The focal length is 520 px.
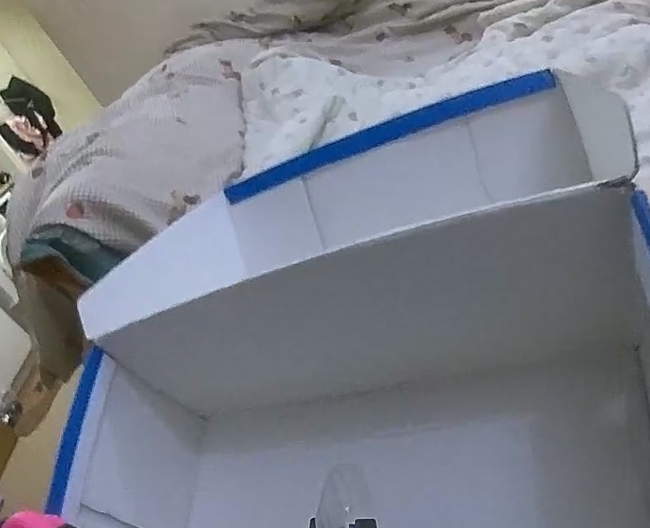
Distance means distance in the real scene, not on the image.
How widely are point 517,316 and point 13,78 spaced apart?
12.320 feet

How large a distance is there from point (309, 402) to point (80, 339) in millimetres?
572

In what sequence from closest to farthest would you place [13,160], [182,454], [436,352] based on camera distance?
[436,352]
[182,454]
[13,160]

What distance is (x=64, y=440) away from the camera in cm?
28.6

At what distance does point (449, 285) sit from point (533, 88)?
253mm

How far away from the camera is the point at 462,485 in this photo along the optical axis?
0.262m

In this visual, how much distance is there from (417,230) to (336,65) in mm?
1103

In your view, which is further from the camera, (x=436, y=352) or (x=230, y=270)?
(x=230, y=270)

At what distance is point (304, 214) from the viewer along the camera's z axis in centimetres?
50.4

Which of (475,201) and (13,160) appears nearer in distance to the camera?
(475,201)

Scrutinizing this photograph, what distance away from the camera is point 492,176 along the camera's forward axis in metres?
0.427

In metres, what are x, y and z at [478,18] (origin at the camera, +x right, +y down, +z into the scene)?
(0.343, -0.605, 1.092)

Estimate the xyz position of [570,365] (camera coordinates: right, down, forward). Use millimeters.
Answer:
(144, 54, 275)

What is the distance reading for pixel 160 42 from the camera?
162.7cm

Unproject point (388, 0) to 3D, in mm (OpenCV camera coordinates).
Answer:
(165, -761, 1320)

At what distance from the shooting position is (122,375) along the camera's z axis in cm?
34.5

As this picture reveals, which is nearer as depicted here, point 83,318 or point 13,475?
point 83,318

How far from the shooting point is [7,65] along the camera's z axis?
2972 millimetres

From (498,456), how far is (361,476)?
88mm

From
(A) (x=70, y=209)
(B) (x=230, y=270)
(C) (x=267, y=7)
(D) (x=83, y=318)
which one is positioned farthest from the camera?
(C) (x=267, y=7)

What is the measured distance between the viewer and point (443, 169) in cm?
44.6

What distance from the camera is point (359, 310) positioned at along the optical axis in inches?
10.95

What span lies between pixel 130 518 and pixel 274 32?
1455 millimetres
